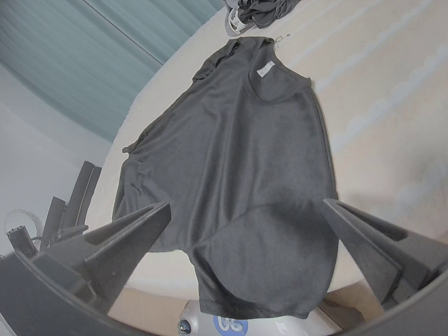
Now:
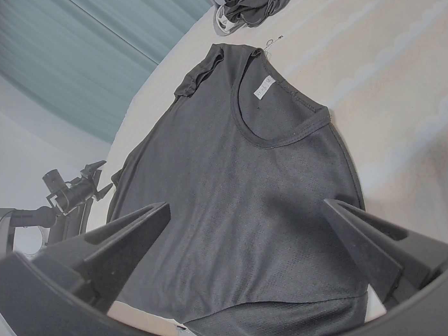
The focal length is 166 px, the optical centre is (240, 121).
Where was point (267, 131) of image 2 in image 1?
[279, 103]
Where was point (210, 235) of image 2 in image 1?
[230, 189]
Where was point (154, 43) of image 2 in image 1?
[161, 44]
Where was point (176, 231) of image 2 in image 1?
[194, 195]
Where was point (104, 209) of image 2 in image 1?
[108, 197]
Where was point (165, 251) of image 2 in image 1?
[182, 216]
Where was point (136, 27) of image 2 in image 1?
[143, 27]
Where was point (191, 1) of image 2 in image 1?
[199, 5]
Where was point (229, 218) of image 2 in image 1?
[248, 172]
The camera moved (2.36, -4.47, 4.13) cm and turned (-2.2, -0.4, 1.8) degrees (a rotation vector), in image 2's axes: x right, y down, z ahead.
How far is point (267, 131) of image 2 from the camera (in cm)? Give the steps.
Match in image 1: (279, 103)
Lens distortion: small
Corrected for the turn = (279, 103) rotated by (2.2, 0.4, -1.8) degrees = (280, 95)
Shift in y = 95 - 131 = -36 px
Pixels from centre = 95 - 121 = -26 px
Depth = (focal length * move down - pixels from centre * move ahead) / shift = (166 * (-4.47) - (-26) * 4.13) / (-36) = (-742.02 - (-107.38)) / (-36) = -634.64 / (-36) = 17.6 cm
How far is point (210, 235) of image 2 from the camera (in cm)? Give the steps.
Match in image 1: (230, 189)
Lens distortion: too large to triangulate
Estimated depth: about 15.2 cm
